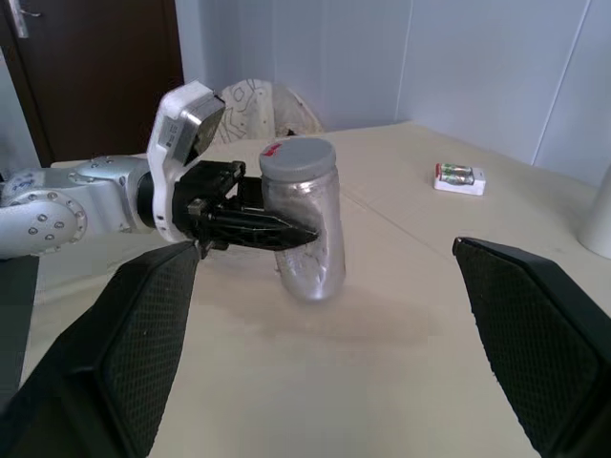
Input: For this image, determine the depth of the point at (556, 393). (in meters)
Output: About 0.064 metres
Input: Camera-to-point at (291, 199) range (meters)?
Output: About 0.255 metres
Input: Between the point at (546, 315) and the point at (329, 287), what's closest to the camera?
Output: The point at (546, 315)
Input: What's the depth of the point at (554, 426) in this frame (meters)?
Output: About 0.064 metres
Input: Pick the nearer of the point at (273, 338) and the point at (558, 140).
Output: The point at (273, 338)
Input: Distance from the point at (273, 338) to the point at (329, 287) (meters)?
Output: About 0.063 metres
